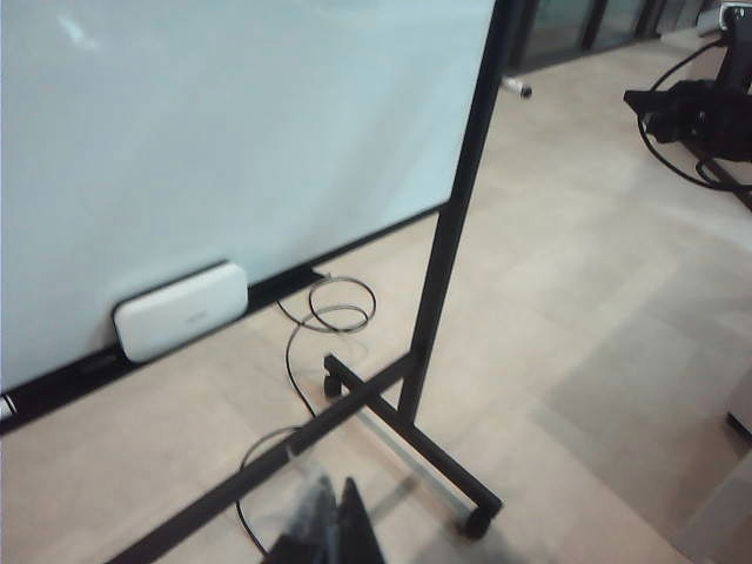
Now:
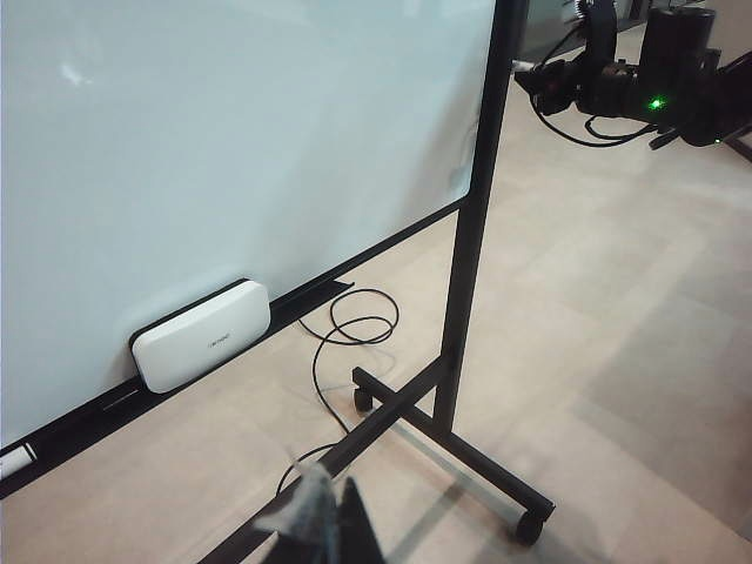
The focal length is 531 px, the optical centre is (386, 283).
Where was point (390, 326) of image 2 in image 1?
[366, 317]
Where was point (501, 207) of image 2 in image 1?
[487, 212]
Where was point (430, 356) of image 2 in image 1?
[401, 350]
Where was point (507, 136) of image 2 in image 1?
[499, 141]
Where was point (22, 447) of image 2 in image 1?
[3, 398]
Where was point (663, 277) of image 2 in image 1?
[633, 296]
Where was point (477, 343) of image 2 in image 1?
[449, 342]
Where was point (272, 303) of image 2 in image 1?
[250, 287]
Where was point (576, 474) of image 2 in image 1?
[528, 475]
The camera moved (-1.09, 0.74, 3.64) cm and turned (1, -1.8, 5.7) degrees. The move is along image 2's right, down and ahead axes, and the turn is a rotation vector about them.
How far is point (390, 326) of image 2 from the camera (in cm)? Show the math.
Match in image 1: (366, 317)
Lens distortion: small
Without the rotation = (366, 317) rotated by (-1, 1.8, -5.7) degrees = (387, 327)
Shift in x = 387 - 390 = -3 px, too small to triangulate
Depth ≈ 160.4 cm
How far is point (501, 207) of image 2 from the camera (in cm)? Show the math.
Match in image 1: (487, 212)
Lens distortion: small
Without the rotation = (487, 212) rotated by (-1, 1.8, -5.7) degrees = (497, 210)
Shift in x = 497 - 501 = -4 px, too small to triangulate
Depth ≈ 222.6 cm
